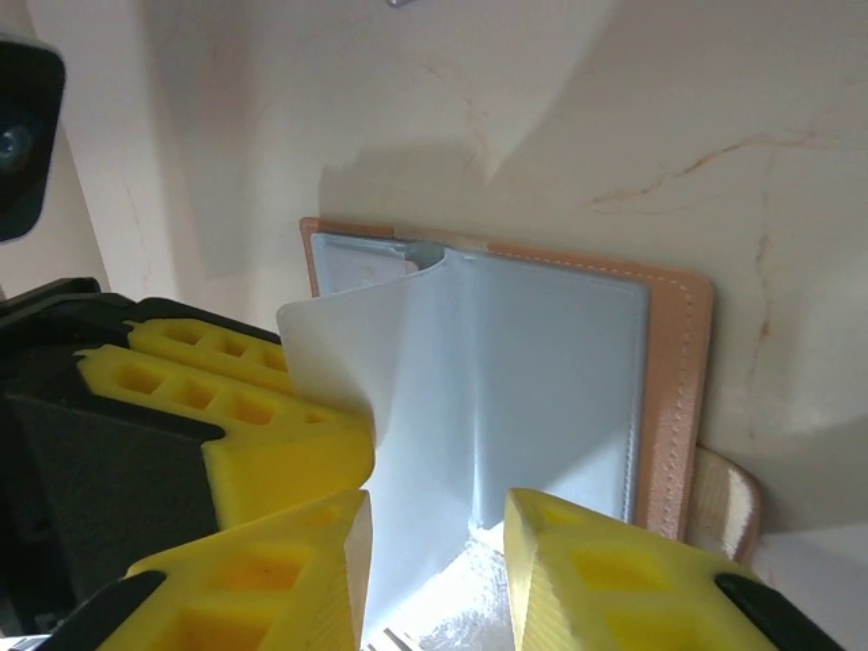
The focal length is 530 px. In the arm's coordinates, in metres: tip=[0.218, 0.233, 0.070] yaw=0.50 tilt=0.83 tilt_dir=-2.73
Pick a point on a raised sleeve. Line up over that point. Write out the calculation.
Raised sleeve: pixel (446, 393)
Spot straight below the gripper: (595, 414)
Offset right in the image ≈ -0.041 m
Offset up in the image ≈ -0.008 m (measured parallel to the ground, though from here the point appears above the landing spot)
Image right, in the arm's axes = (cos(yaw), sin(yaw)) = (cos(0.50), sin(0.50)) = (0.878, 0.479)
Image up, in the arm's axes = (-sin(yaw), cos(yaw)) = (-0.479, 0.878)
Move = offset right × image right + offset up × image up = -0.041 × (0.878, 0.479) + (-0.008) × (-0.479, 0.878) = (-0.032, -0.027) m
Goal = tip + move = (0.218, 0.233) + (-0.032, -0.027) = (0.186, 0.206) m
Length of the move = √((-0.032)² + (-0.027)²) = 0.042 m
Lined up already (within 0.02 m)? 0.042 ≥ 0.02, so no
